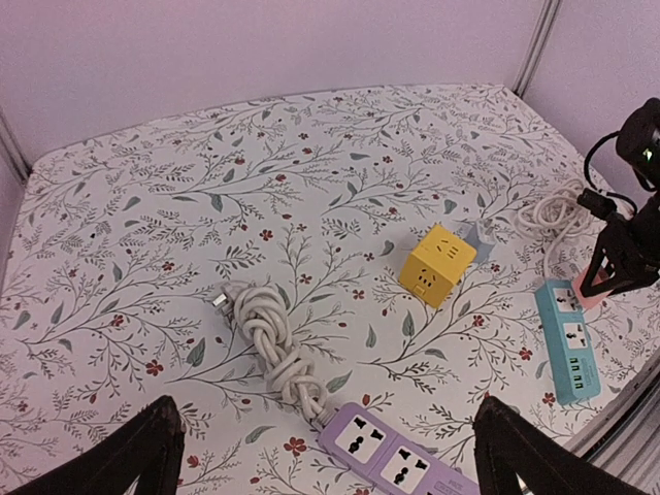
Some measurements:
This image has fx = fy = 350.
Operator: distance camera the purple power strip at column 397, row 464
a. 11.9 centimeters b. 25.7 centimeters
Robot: b. 25.7 centimeters
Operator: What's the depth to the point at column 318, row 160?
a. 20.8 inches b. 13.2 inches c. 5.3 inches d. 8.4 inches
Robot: a. 20.8 inches
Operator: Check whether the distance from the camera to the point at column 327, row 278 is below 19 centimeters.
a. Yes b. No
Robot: b. No
